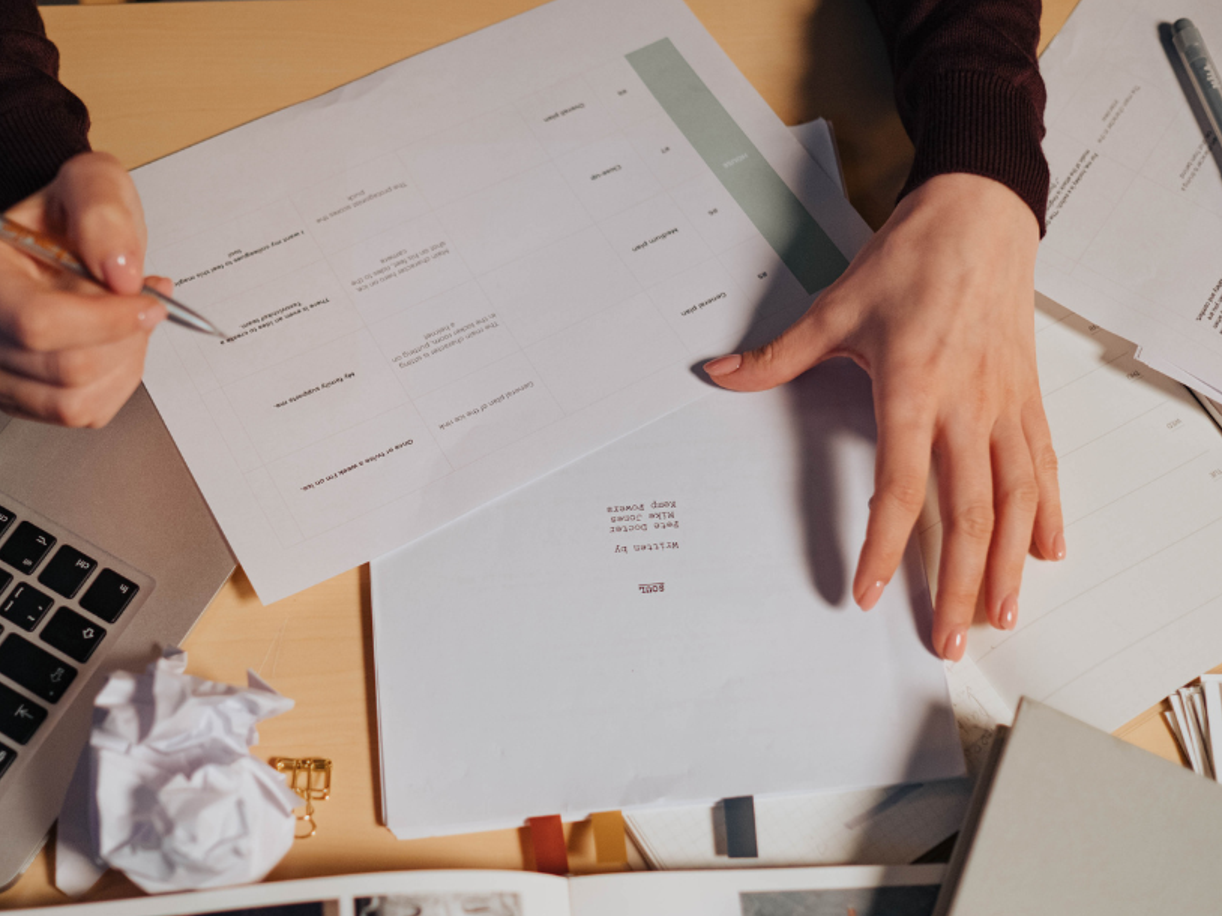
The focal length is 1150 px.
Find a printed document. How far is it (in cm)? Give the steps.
Location: (473, 269)
Endpoints: (168, 425), (772, 114)
Size in the image = sqrt((772 - 168)^2 + (425 - 114)^2) = 679 px
Physical size: about 30.1 cm
Distance from the camera = focal length * physical size / size in the image = 1150 * 30.1 / 679 = 51.0 cm
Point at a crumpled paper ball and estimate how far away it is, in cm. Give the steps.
Location: (176, 787)
Endpoints: (78, 894), (263, 683)
Size in the image = sqrt((263 - 78)^2 + (894 - 683)^2) = 281 px
Physical size: about 9.7 cm
Distance from the camera = focal length * physical size / size in the image = 1150 * 9.7 / 281 = 39.7 cm
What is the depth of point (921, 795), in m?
0.431
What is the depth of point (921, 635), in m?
0.444
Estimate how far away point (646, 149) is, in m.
0.533
